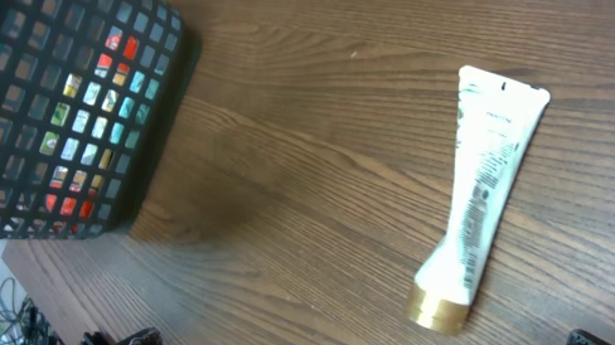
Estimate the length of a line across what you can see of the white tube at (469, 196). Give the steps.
Actual size ≈ 20.2 cm
Edge pixels: (428, 326), (507, 78)
Apparent size = √((507 − 428)² + (326 − 78)²) = 260 px
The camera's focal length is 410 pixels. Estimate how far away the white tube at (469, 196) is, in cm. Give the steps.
Depth = focal length × actual size ÷ apparent size = 410 × 20.2 ÷ 260 = 31.9 cm
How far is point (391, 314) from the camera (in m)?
0.369
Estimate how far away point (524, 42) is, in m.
0.360
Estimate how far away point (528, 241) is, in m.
0.324
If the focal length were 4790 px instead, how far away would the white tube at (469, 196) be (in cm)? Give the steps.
Depth = focal length × actual size ÷ apparent size = 4790 × 20.2 ÷ 260 = 372.1 cm
